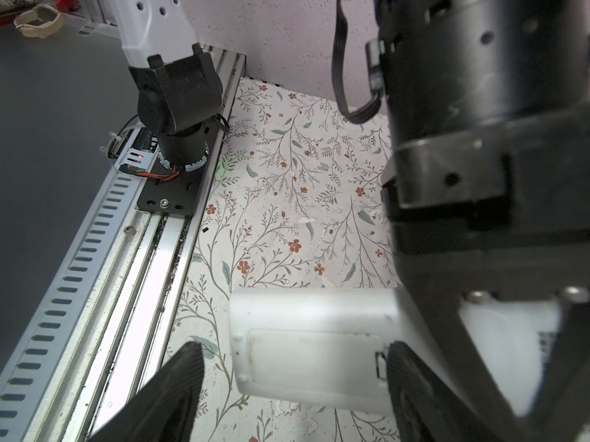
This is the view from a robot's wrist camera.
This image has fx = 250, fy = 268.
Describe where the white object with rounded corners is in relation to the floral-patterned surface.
The white object is in front of the floral-patterned surface, as seen from the camera.
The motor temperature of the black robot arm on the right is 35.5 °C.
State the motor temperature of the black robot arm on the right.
35.5 °C
Based on this photo, what's the distance between the spot near <311, 357> and the spot at pixel <394, 347> (cm)? Return JSON.
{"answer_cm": 3.5}
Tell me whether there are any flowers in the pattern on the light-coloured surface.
Yes, there are.
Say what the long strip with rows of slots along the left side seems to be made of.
It seems to be made of metal.
